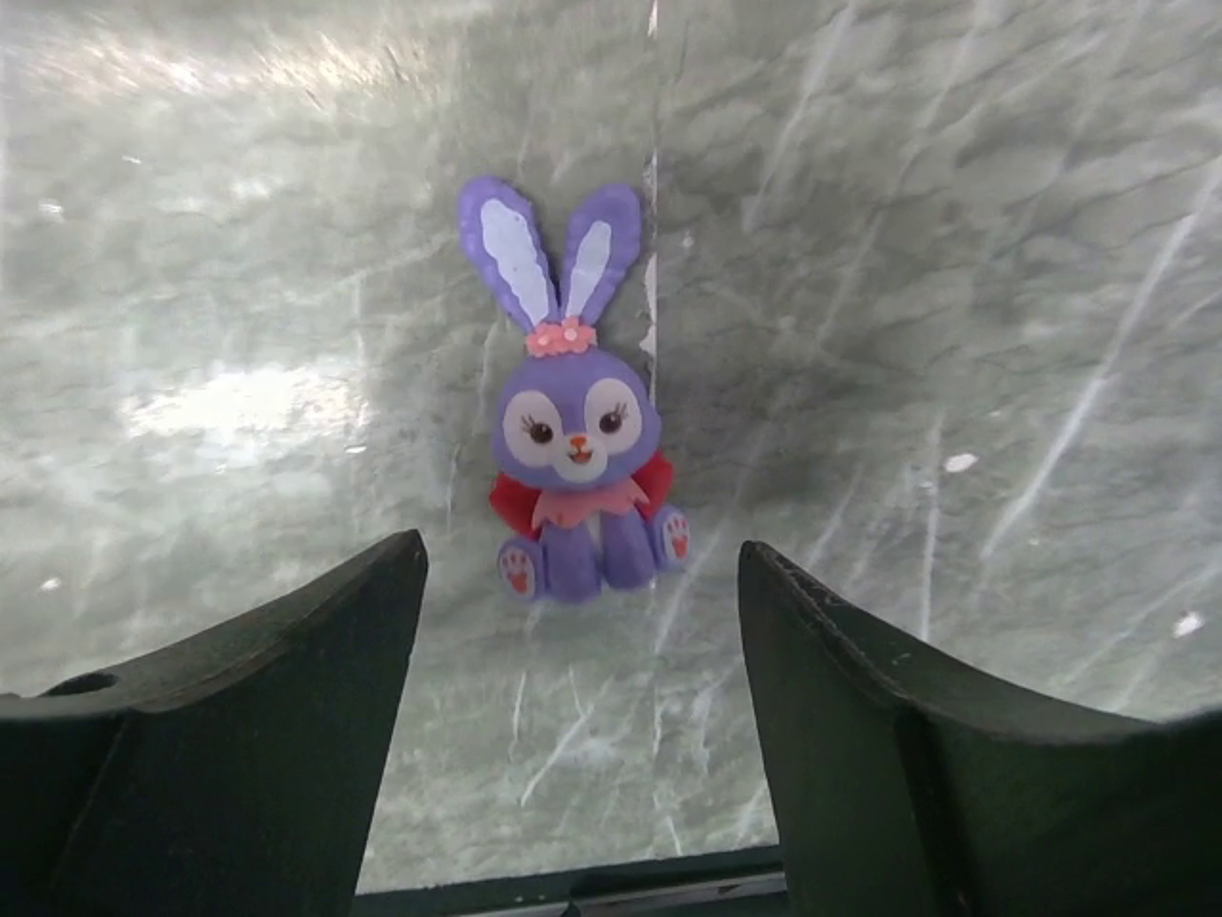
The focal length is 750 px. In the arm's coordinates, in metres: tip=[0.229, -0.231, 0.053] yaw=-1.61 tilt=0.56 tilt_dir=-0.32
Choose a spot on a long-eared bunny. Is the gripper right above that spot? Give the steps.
Long-eared bunny: at (583, 482)
Going straight down, the gripper lands at: (571, 526)
Error right in the picture ≈ 0.003 m
Error up in the picture ≈ 0.010 m
Picture right, in the arm's axes = (cos(yaw), sin(yaw)) = (cos(-1.61), sin(-1.61)) = (-0.039, -0.999)
Picture up, in the arm's axes = (-sin(yaw), cos(yaw)) = (0.999, -0.039)
Move = error right · picture right + error up · picture up = 0.003 · (-0.039, -0.999) + 0.010 · (0.999, -0.039) = (0.010, -0.003) m
Target = tip + move = (0.229, -0.231) + (0.010, -0.003) = (0.239, -0.234) m
Length of the move = √(0.010² + (-0.003)²) = 0.010 m
Lined up (within 0.02 m)? 0.010 < 0.02, so yes
